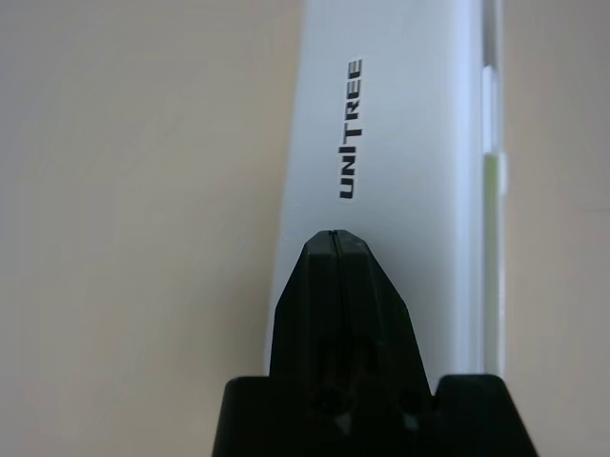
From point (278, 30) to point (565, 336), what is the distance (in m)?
0.208

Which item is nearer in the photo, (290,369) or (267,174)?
(290,369)

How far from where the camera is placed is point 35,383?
199 millimetres

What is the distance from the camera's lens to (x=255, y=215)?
18.9cm

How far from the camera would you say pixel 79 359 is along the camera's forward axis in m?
0.196

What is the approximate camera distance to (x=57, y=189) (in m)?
0.227

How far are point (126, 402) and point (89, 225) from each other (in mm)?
100

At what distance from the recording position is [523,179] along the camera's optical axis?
0.535 ft

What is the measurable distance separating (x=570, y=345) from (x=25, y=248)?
0.930 ft

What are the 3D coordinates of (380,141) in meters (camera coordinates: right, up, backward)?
(0.032, 0.038, -0.160)

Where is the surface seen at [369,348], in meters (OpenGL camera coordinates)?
(0.013, -0.024, -0.076)

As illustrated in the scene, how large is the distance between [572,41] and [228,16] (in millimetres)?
185

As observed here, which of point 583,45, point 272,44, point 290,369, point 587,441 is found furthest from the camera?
point 272,44

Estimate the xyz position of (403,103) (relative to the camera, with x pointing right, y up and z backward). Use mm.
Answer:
(42, 55, -161)

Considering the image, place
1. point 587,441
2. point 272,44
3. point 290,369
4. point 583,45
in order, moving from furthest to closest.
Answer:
point 272,44, point 583,45, point 587,441, point 290,369

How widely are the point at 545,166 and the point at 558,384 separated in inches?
3.52

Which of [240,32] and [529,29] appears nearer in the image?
[529,29]

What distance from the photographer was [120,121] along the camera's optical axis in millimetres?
228

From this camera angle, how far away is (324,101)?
178 millimetres

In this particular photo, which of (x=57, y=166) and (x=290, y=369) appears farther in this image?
(x=57, y=166)

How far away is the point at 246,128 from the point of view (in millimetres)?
204

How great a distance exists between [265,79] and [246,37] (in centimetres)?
3.4

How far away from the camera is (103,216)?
214mm
